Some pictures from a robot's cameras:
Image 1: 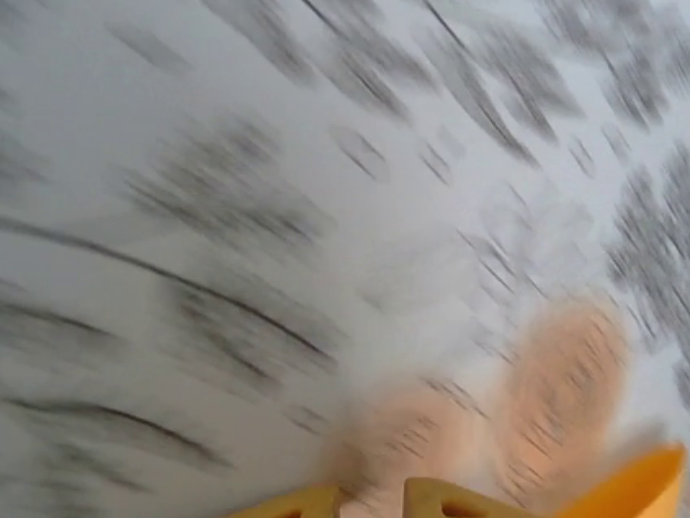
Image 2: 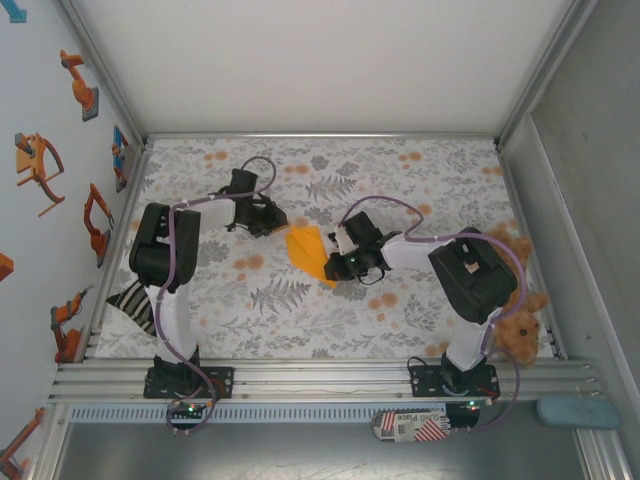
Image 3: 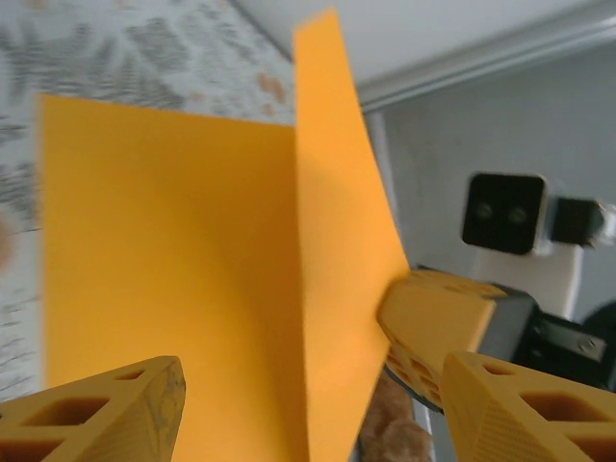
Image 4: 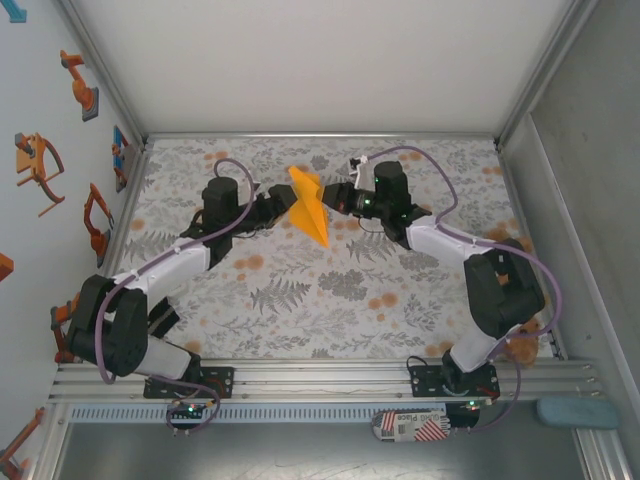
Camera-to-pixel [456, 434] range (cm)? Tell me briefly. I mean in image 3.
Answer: Roughly 8.6 centimetres from the viewpoint.
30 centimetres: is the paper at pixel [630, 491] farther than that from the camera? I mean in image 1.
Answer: No
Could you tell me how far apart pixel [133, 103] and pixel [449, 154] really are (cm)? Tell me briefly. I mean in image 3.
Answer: 61.8 centimetres
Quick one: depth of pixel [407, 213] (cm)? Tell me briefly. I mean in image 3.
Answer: 77.6 centimetres from the camera.
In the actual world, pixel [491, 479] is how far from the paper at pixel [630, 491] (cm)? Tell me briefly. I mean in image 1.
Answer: Approximately 4.3 centimetres.
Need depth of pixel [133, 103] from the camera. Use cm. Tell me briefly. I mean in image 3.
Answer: 30.9 centimetres or so.
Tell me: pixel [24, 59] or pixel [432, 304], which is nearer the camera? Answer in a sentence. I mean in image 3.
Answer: That's pixel [432, 304].
